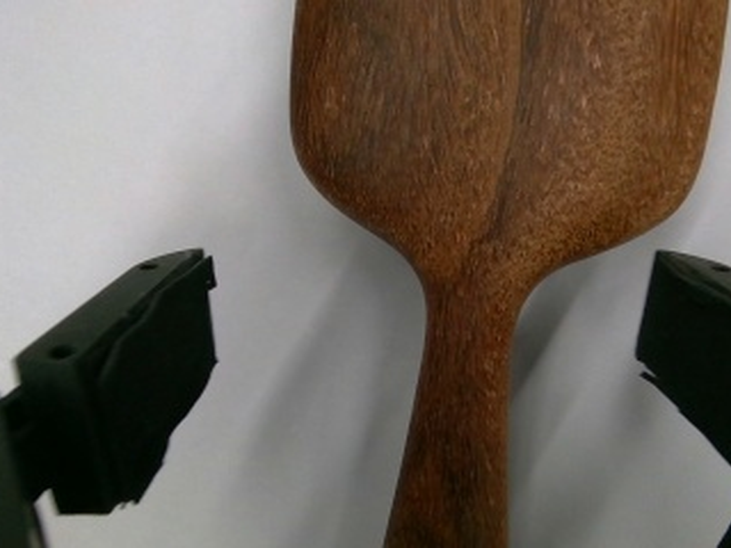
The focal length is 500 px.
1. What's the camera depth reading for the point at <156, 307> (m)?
~0.077 m
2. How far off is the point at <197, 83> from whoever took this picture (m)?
~0.137 m
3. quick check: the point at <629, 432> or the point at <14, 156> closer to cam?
the point at <629, 432>
